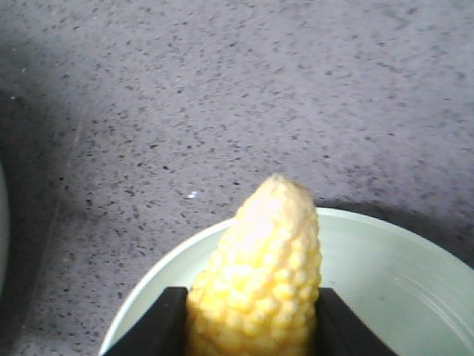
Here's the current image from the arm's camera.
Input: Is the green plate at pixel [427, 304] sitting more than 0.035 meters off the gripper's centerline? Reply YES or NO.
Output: YES.
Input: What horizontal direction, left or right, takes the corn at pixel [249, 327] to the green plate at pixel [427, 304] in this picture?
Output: Right.
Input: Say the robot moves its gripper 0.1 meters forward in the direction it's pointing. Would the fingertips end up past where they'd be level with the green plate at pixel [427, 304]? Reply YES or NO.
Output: YES.
